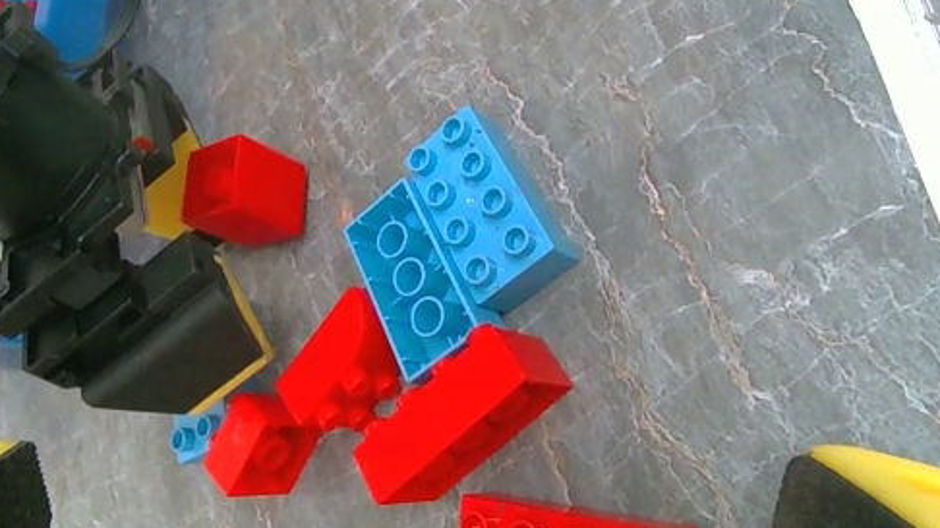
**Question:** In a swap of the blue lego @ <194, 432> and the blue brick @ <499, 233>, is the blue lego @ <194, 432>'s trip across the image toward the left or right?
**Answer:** right

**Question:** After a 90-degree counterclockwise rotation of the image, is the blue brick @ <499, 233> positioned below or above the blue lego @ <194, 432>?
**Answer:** above

